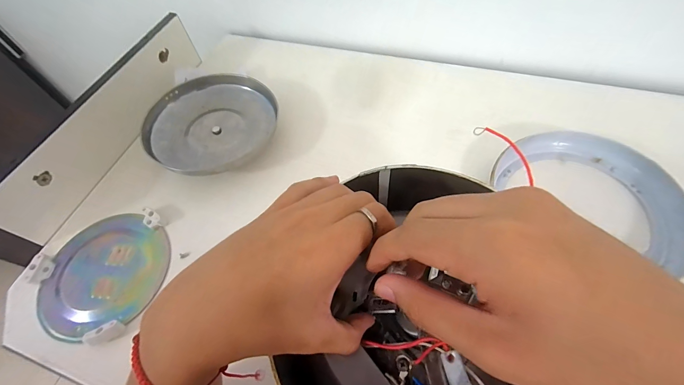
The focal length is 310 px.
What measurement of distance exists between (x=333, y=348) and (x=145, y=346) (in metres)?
0.109

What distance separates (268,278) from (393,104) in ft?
1.363

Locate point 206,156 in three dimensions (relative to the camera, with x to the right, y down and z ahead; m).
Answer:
(-0.192, -0.051, 0.437)

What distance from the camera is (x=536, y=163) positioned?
0.417 m

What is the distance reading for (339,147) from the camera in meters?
0.470

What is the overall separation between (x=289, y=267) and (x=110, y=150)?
1.450 feet

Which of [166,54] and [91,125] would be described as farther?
[166,54]

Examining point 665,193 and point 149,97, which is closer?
point 665,193

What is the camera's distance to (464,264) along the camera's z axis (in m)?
0.122

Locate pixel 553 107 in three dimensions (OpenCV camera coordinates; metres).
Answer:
(0.338, -0.136, 0.494)

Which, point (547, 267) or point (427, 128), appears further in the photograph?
point (427, 128)

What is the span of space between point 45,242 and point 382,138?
1.577 ft

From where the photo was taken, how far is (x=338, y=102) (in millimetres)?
521

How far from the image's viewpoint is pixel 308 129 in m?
0.482

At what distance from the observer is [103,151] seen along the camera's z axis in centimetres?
45.3

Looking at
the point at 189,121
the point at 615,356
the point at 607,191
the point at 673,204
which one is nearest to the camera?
the point at 615,356

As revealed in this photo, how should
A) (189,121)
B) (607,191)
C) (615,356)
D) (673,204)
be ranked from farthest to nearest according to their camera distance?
(189,121) → (607,191) → (673,204) → (615,356)

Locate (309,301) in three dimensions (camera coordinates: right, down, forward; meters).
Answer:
(-0.019, 0.063, 0.179)

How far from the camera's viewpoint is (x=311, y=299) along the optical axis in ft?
0.588

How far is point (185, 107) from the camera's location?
18.98 inches

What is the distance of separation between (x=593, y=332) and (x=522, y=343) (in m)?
0.024

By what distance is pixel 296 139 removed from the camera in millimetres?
468
